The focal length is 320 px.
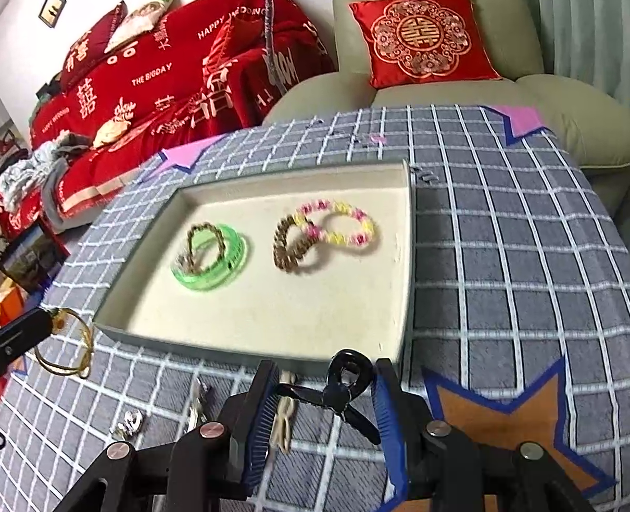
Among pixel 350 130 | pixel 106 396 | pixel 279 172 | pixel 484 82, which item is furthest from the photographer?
pixel 484 82

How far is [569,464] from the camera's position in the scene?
0.116 m

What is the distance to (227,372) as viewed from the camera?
0.225m

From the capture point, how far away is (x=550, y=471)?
0.046 m

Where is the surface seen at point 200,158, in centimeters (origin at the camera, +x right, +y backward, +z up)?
(-20.5, -53.3, 17.9)

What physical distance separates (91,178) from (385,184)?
5.053 feet

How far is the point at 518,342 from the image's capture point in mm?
184

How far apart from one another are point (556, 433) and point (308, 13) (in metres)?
1.737

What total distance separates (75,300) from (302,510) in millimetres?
402

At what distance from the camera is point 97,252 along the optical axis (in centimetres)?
42.4

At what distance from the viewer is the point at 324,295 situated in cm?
25.0

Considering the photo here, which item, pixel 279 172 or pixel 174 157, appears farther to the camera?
pixel 174 157

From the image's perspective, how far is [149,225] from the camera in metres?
0.350

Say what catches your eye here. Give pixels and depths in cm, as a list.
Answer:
- silver clip (199, 397): 21.4 cm

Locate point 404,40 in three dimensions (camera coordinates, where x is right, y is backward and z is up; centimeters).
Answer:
(26.6, -80.0, 67.2)

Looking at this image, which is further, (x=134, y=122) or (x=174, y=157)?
(x=134, y=122)

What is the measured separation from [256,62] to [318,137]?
2.139 ft

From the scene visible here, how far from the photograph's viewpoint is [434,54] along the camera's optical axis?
2.563ft
